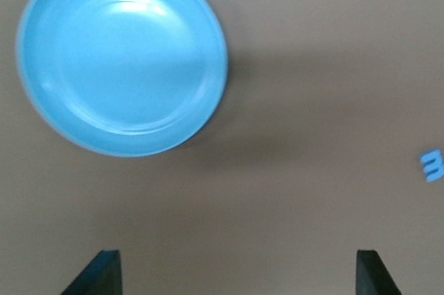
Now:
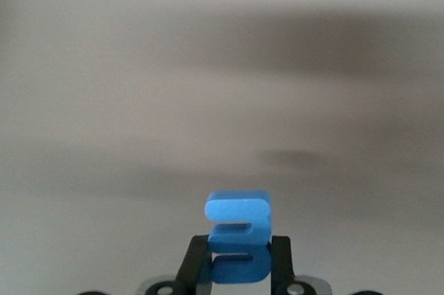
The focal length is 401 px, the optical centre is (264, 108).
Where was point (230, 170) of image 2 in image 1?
[356, 148]
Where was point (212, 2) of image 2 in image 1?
[350, 71]
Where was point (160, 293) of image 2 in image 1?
on the gripper
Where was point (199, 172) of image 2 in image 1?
[341, 152]
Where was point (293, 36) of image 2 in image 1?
[384, 81]
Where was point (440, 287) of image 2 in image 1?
out of view
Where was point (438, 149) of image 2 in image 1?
out of view
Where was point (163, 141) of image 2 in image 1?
[324, 139]
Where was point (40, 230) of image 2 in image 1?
[251, 202]
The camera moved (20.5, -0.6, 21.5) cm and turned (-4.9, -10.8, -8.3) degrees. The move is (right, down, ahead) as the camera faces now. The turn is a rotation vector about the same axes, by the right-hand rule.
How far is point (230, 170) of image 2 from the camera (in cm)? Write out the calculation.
Same point in image 1: (356, 148)
Lens distortion: small
Without the rotation = (356, 148) rotated by (4.9, 10.8, 8.3) degrees = (434, 134)
Disparity in x = 434 − 230 = 204 px
Pixels from centre = 434 − 264 = 170 px
Depth = (focal length × move right − pixels from centre × move ahead) ÷ disparity = (401 × 20.5 − 170 × 21.5) ÷ 204 = (8220.5 − 3655) ÷ 204 = 4565.5 ÷ 204 = 22.4 cm
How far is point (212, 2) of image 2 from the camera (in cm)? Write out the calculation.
Same point in image 1: (350, 71)
Lens distortion: small
Without the rotation = (350, 71) rotated by (4.9, 10.8, 8.3) degrees = (442, 52)
Disparity in x = 442 − 212 = 230 px
Pixels from centre = 442 − 264 = 178 px
Depth = (focal length × move right − pixels from centre × move ahead) ÷ disparity = (401 × 20.5 − 178 × 21.5) ÷ 230 = (8220.5 − 3827) ÷ 230 = 4393.5 ÷ 230 = 19.1 cm
